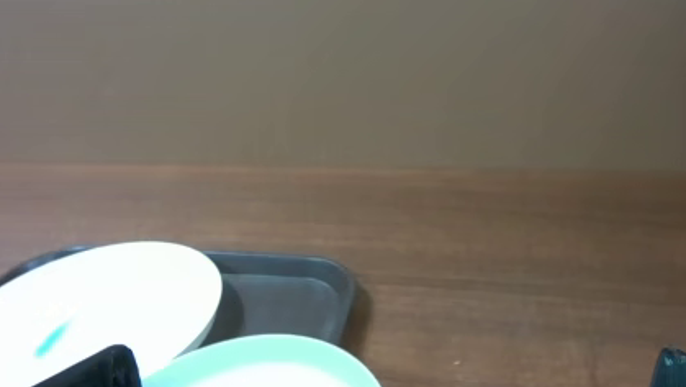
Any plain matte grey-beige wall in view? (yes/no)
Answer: Yes.
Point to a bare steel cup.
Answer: No bare steel cup visible.
